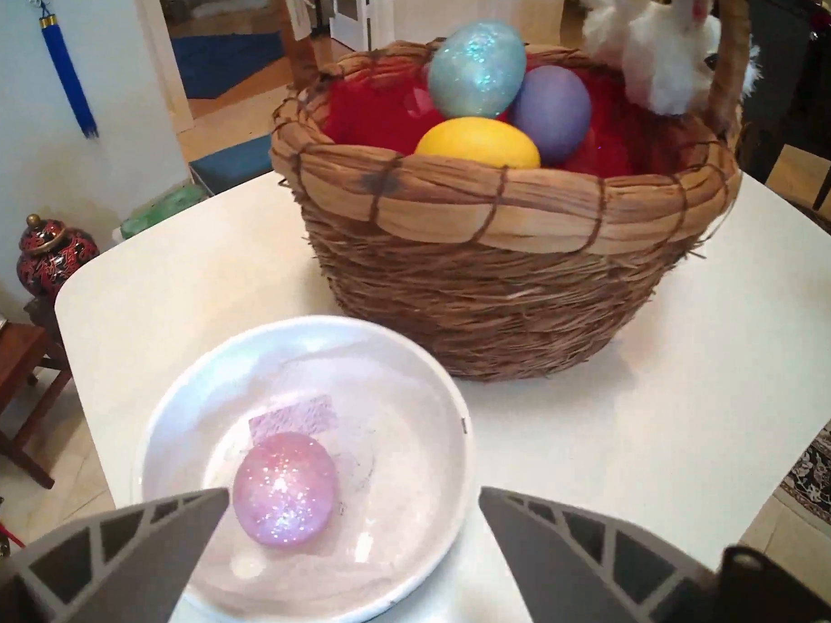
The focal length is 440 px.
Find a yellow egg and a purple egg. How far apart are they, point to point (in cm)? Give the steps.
Yellow egg: at (483, 140), depth ≈ 17.1 cm
Purple egg: at (552, 106), depth ≈ 18.1 cm
Offset in the image plane ≈ 4.3 cm
Depth offset = 18.1 - 17.1 = 1.0 cm
Straight-line distance = √(offset in the image plane² + depth offset²) = √(4.3² + 1.0²) = 4.4 cm
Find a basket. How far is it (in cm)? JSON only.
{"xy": [512, 272], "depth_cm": 17.3}
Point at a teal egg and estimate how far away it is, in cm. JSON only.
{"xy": [480, 65], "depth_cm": 17.1}
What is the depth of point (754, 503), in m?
0.191
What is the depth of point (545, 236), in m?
0.150
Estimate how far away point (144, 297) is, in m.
0.319
